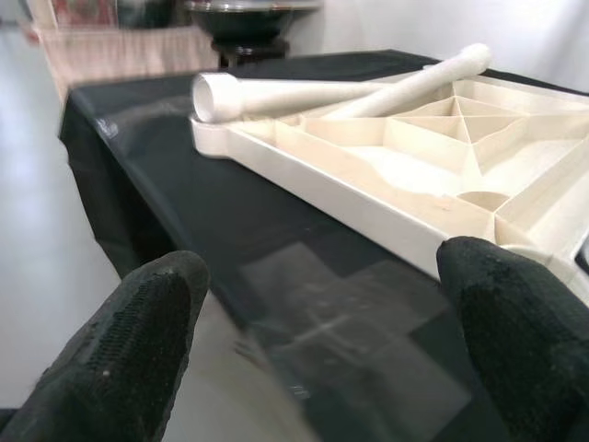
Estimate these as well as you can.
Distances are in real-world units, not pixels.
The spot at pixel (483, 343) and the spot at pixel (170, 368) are 65 mm apart.
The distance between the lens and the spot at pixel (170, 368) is 75 mm.
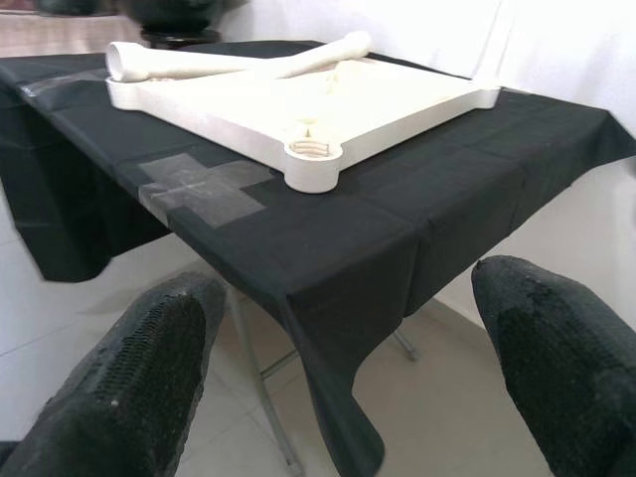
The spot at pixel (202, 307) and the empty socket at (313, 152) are 321 mm apart.
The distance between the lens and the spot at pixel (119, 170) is 419 mm.
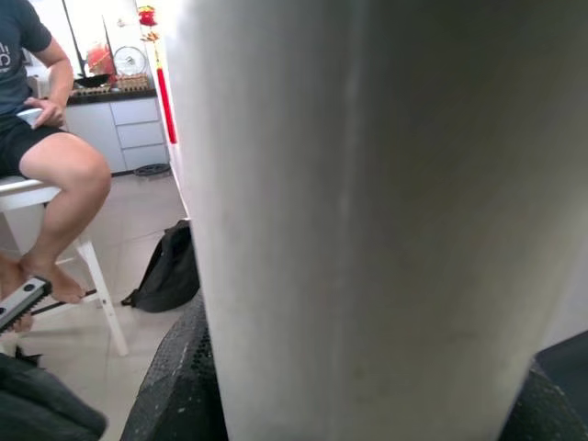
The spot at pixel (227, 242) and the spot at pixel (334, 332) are 23 mm apart.
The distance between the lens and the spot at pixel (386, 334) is 60 mm.
